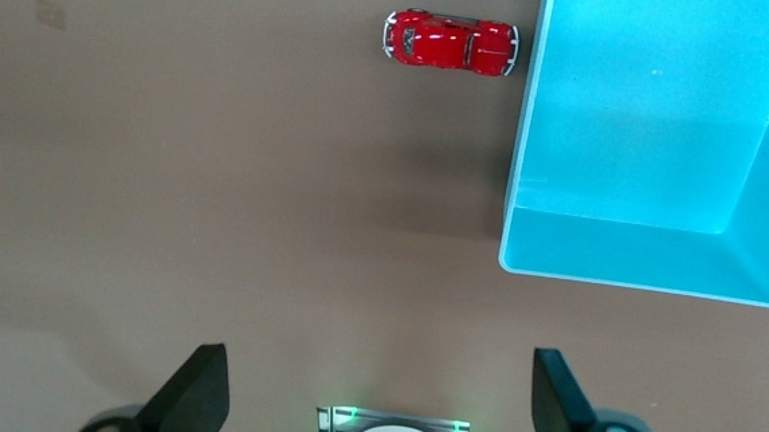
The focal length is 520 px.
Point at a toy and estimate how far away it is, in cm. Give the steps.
Position in the image: (420, 36)
Opposite edges: (384, 32), (517, 51)
Size in the image = √((517 − 384)² + (51 − 32)²) = 134 px
True size ≈ 11.7 cm
Distance from the camera = focal length × true size ÷ size in the image = 520 × 11.7 ÷ 134 = 45.4 cm
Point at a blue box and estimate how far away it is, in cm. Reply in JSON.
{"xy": [679, 164], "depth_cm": 48.9}
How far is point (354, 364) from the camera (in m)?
0.630
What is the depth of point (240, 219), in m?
0.562
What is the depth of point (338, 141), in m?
0.515
